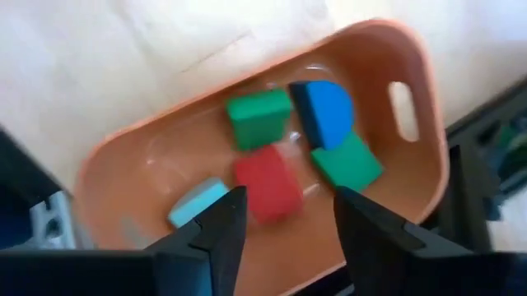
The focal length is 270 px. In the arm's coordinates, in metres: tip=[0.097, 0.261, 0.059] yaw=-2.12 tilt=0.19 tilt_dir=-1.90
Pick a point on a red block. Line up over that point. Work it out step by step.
Red block: at (262, 173)
Going straight down, the gripper lands at: (267, 155)
Error right in the picture ≈ -0.004 m
Error up in the picture ≈ -0.009 m
Picture right, in the arm's axes = (cos(yaw), sin(yaw)) = (cos(-2.12), sin(-2.12)) = (-0.522, -0.853)
Picture up, in the arm's axes = (-sin(yaw), cos(yaw)) = (0.853, -0.522)
Move = error right × picture right + error up × picture up = -0.004 × (-0.522, -0.853) + (-0.009) × (0.853, -0.522) = (-0.006, 0.008) m
Target = tip + move = (0.097, 0.261) + (-0.006, 0.008) = (0.091, 0.269) m
Distance to move = √((-0.006)² + 0.008²) = 0.010 m
Already lined up (within 0.02 m)? 0.010 < 0.02, so yes
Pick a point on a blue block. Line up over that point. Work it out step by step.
Blue block: at (321, 98)
Going straight down, the gripper lands at: (267, 155)
Error right in the picture ≈ 0.026 m
Error up in the picture ≈ 0.034 m
Picture right, in the arm's axes = (cos(yaw), sin(yaw)) = (cos(-2.12), sin(-2.12)) = (-0.522, -0.853)
Picture up, in the arm's axes = (-sin(yaw), cos(yaw)) = (0.853, -0.522)
Move = error right × picture right + error up × picture up = 0.026 × (-0.522, -0.853) + 0.034 × (0.853, -0.522) = (0.015, -0.040) m
Target = tip + move = (0.097, 0.261) + (0.015, -0.040) = (0.112, 0.221) m
Distance to move = √(0.015² + (-0.040)²) = 0.043 m
Already lined up (within 0.02 m)? 0.043 ≥ 0.02, so no
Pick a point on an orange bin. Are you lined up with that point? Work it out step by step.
Orange bin: at (158, 157)
Going straight down, the gripper lands at: (267, 155)
Error right in the picture ≈ -0.063 m
Error up in the picture ≈ -0.002 m
Picture right, in the arm's axes = (cos(yaw), sin(yaw)) = (cos(-2.12), sin(-2.12)) = (-0.522, -0.853)
Picture up, in the arm's axes = (-sin(yaw), cos(yaw)) = (0.853, -0.522)
Move = error right × picture right + error up × picture up = -0.063 × (-0.522, -0.853) + (-0.002) × (0.853, -0.522) = (0.031, 0.055) m
Target = tip + move = (0.097, 0.261) + (0.031, 0.055) = (0.128, 0.316) m
Distance to move = √(0.031² + 0.055²) = 0.063 m
Lined up (within 0.02 m)? 0.063 ≥ 0.02, so no
